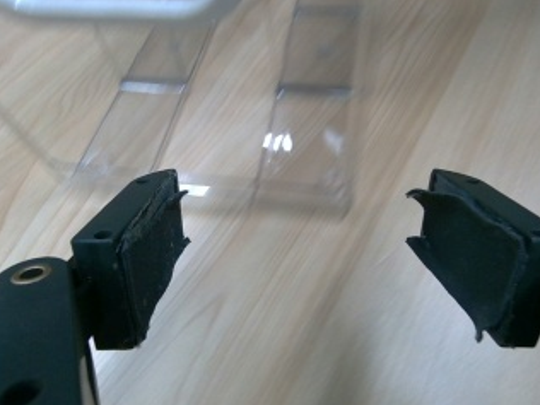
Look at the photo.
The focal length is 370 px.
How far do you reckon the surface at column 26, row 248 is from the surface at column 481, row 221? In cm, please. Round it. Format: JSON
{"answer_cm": 19}

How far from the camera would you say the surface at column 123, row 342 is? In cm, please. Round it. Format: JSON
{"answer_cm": 7}

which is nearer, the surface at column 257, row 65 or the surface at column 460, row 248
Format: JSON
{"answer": "surface at column 460, row 248"}

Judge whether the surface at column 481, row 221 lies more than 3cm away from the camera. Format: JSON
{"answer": true}

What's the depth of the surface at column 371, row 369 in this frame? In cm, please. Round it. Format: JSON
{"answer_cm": 14}

